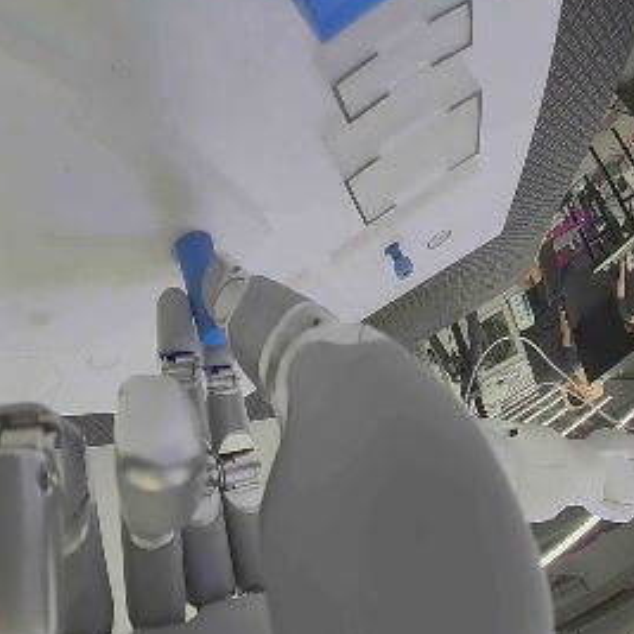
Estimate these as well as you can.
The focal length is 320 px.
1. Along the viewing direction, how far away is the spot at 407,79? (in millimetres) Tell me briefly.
In this image, the depth of the spot at 407,79 is roughly 111 mm.
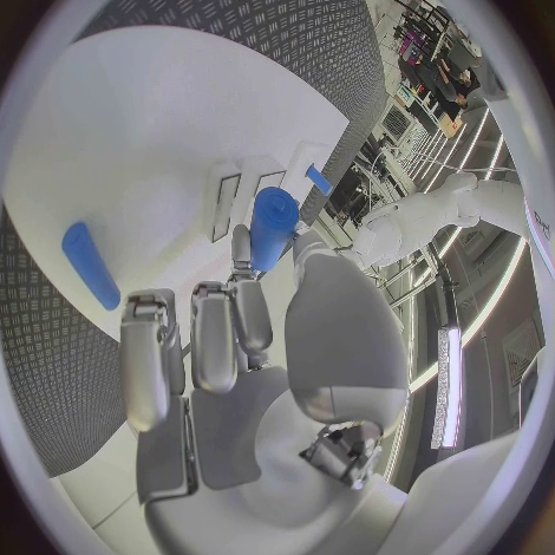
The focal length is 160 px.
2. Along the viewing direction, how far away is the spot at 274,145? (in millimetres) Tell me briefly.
In this image, the depth of the spot at 274,145 is roughly 132 mm.
